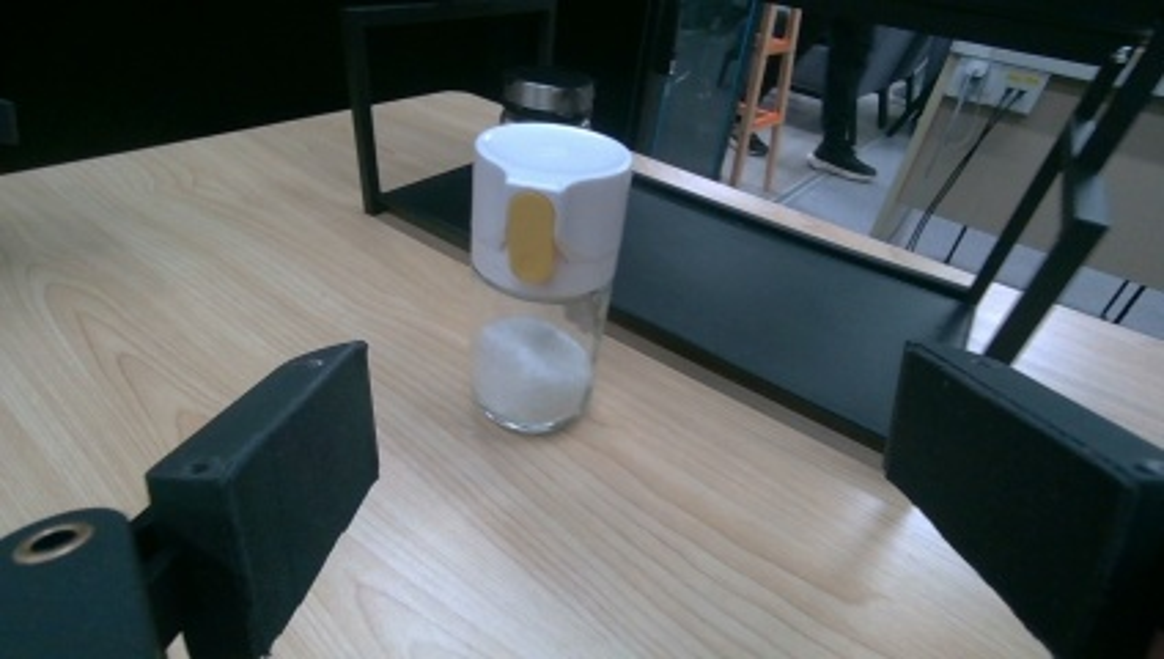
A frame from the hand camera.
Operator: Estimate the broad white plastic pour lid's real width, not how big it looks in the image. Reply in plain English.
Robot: About 0.056 m.
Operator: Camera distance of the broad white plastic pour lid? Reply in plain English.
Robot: Somewhere near 0.201 m.
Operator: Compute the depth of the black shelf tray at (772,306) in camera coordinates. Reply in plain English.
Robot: About 0.375 m.
